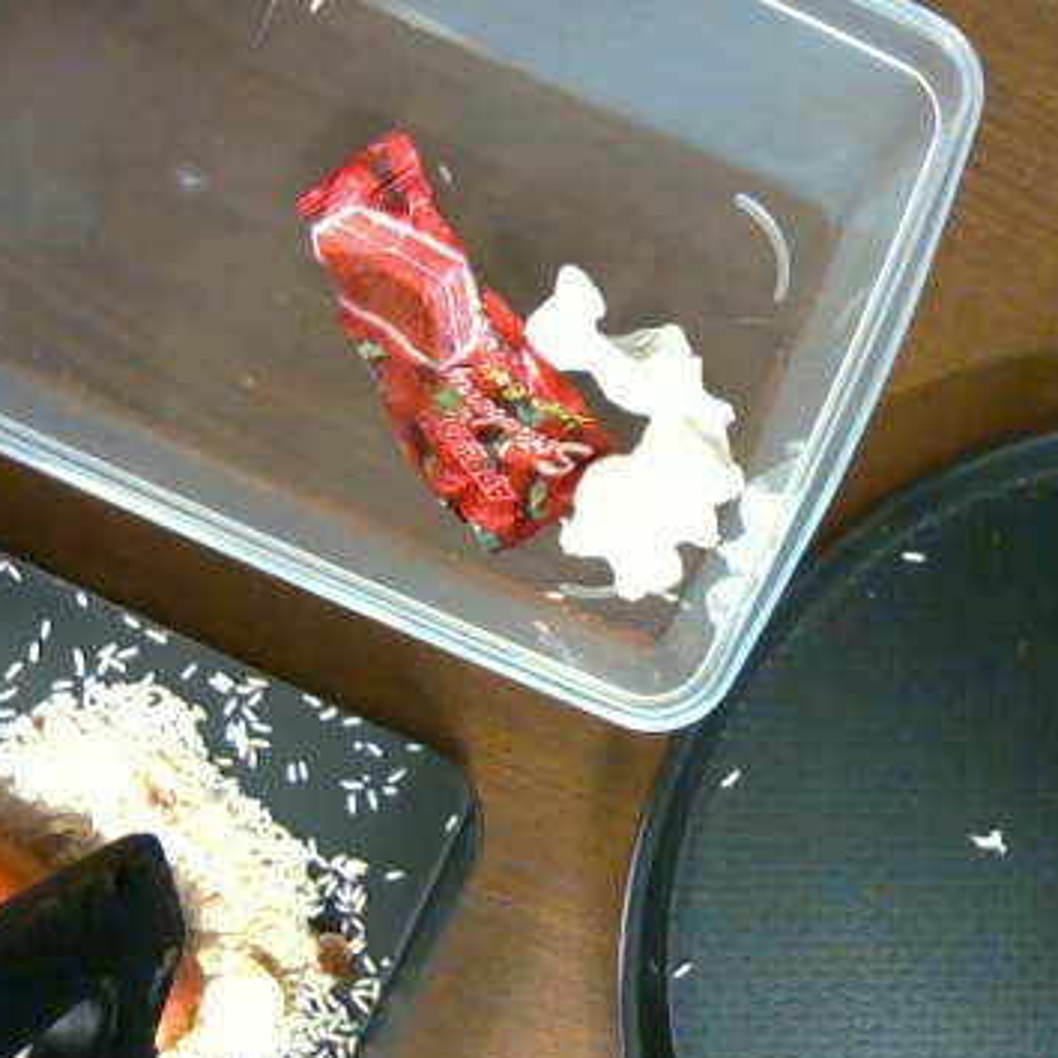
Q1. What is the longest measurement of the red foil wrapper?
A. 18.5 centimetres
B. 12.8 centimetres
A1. B

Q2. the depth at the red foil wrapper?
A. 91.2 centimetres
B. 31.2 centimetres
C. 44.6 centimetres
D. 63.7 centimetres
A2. B

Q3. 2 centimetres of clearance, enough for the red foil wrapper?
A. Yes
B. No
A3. B

